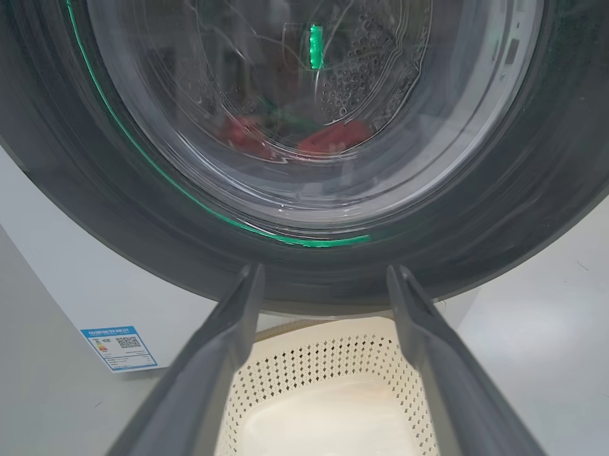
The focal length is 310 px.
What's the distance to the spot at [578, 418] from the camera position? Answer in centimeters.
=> 47.7 centimeters
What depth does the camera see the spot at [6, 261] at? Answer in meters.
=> 0.537 meters
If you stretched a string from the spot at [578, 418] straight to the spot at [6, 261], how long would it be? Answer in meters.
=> 1.036 meters
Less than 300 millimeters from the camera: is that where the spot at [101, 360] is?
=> no
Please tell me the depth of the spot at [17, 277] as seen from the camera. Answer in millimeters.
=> 518 millimeters
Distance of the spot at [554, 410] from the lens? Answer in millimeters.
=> 486 millimeters
